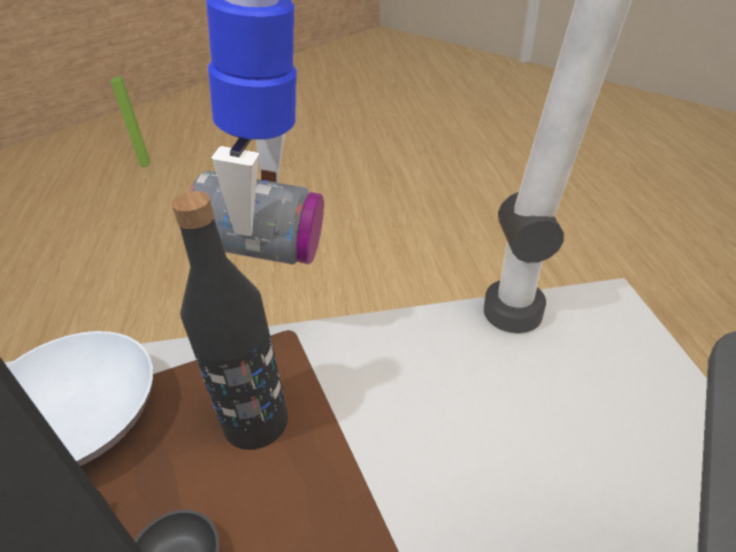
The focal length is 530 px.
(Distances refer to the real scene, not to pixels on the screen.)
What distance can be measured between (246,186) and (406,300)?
47.80 inches

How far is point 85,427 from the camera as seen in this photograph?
0.617m

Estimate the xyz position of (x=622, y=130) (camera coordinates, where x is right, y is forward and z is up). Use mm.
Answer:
(1221, 2541, 697)

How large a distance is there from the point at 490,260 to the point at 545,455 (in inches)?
51.10

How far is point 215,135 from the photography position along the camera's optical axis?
2668mm

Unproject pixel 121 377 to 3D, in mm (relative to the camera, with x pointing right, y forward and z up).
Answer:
(-308, 661, -127)

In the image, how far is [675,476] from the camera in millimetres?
549

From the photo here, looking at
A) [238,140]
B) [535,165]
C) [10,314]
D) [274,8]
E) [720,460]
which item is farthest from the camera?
[10,314]

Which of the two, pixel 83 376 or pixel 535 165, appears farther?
pixel 83 376

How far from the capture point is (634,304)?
74.5 centimetres

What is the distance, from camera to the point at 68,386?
658 millimetres

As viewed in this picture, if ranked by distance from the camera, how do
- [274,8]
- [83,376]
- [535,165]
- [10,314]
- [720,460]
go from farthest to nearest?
[10,314] > [83,376] > [535,165] > [274,8] > [720,460]

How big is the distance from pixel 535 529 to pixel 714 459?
1.115 ft

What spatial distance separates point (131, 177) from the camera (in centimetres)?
236.5

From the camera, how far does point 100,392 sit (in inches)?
25.77

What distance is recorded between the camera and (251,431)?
0.569 m

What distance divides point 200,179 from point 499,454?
17.44 inches

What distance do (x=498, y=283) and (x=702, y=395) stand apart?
0.273 metres

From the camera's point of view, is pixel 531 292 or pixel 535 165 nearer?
pixel 535 165

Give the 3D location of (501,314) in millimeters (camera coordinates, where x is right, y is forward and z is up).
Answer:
(176, 695, -50)

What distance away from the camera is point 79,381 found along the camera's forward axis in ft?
2.177

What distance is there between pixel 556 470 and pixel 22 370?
62.7 centimetres
